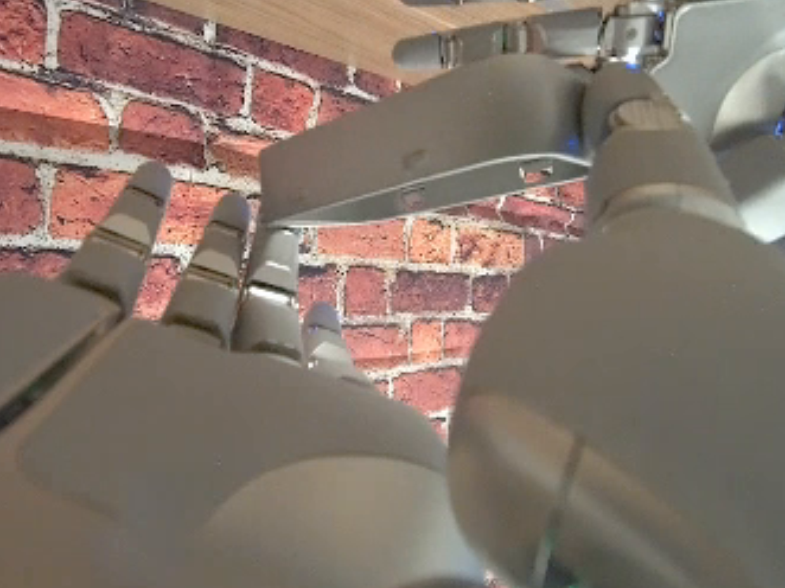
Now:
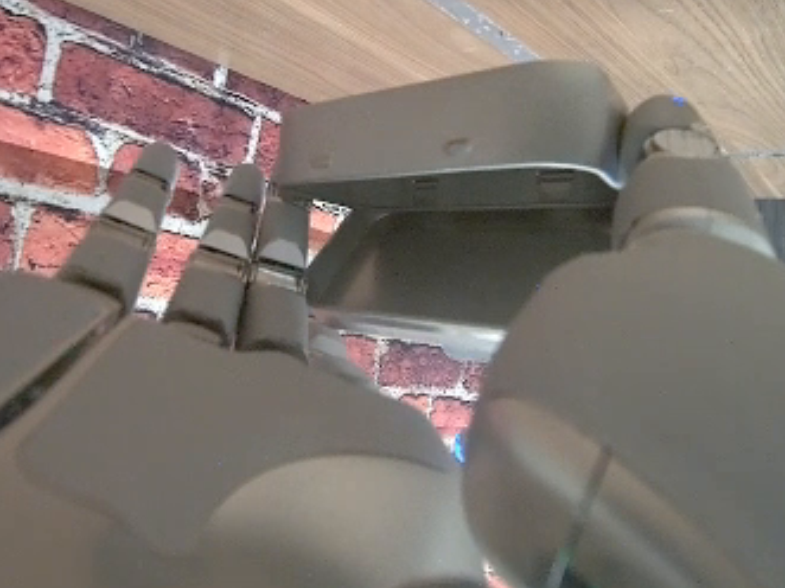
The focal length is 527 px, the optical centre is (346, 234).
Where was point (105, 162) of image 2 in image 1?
[114, 121]
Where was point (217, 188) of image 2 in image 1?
[218, 142]
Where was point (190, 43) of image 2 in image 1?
[177, 0]
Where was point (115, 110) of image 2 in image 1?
[116, 71]
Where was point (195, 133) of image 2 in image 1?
[193, 87]
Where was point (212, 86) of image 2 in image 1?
[203, 41]
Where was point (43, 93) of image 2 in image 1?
[50, 61]
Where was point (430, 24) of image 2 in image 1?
out of view
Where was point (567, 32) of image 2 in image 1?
out of view
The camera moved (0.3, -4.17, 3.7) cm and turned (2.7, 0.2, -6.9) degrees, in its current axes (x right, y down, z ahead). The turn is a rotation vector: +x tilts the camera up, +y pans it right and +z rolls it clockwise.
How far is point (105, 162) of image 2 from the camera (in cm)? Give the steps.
Match in image 1: (114, 121)
Lens distortion: small, but non-square pixels can throw off triangulation
Depth by eye ≈ 45.9 cm
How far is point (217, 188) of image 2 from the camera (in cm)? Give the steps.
Match in image 1: (218, 142)
Lens distortion: small, but non-square pixels can throw off triangulation
Depth by eye ≈ 52.9 cm
